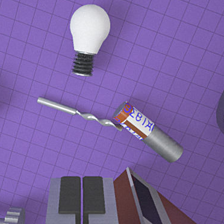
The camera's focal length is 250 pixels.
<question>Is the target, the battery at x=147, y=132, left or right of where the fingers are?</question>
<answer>For the battery at x=147, y=132, it's right.</answer>
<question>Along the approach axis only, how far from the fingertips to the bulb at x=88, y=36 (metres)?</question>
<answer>0.058 m forward.</answer>
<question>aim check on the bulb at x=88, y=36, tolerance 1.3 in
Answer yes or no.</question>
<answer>No.</answer>
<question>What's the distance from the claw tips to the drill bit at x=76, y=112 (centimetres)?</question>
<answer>The gap is 5.7 cm.</answer>
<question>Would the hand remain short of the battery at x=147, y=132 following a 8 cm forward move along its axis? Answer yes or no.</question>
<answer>No.</answer>
